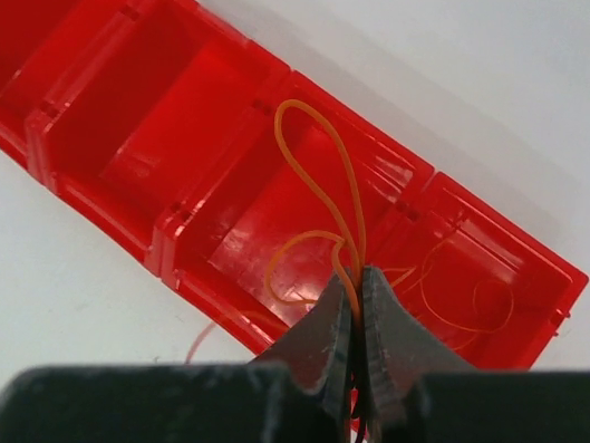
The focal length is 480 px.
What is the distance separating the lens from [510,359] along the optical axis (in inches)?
11.58

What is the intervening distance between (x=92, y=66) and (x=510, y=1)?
0.338m

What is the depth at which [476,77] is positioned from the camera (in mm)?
389

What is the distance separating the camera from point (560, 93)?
0.375 metres

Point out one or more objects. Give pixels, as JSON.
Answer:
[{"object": "thin orange wire", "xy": [319, 172]}]

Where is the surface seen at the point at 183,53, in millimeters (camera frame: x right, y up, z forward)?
(-90, 138, 411)

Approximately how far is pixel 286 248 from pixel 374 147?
113mm

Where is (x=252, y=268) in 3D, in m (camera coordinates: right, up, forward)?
(-0.033, -0.038, 0.397)

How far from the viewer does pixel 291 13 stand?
426 mm

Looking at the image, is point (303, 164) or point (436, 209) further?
point (303, 164)

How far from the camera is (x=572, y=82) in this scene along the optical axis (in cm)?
37.4

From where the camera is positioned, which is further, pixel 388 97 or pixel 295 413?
pixel 388 97

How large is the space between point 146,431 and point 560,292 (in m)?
0.311

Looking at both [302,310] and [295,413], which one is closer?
[295,413]

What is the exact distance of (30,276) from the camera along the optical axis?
432 millimetres

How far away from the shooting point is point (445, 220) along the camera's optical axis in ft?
1.134

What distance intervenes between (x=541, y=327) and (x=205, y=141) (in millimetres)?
296

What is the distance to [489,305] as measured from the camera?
358mm
